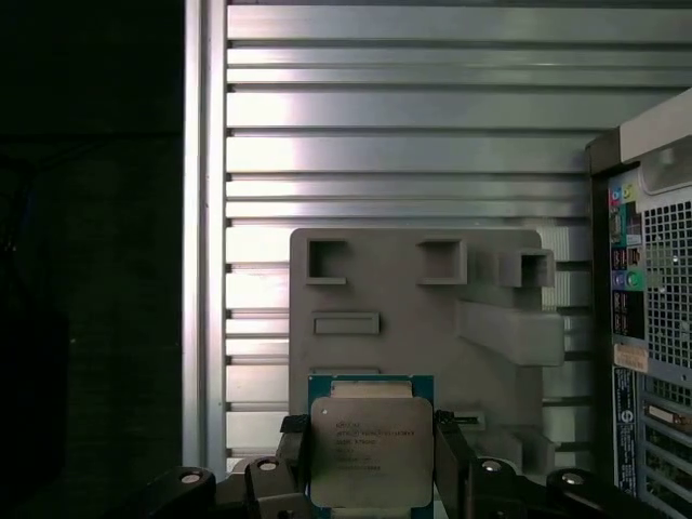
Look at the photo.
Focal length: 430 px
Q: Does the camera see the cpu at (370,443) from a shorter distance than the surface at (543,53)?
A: yes
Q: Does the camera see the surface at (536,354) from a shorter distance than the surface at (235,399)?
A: yes
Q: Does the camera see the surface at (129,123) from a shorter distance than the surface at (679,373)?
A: no
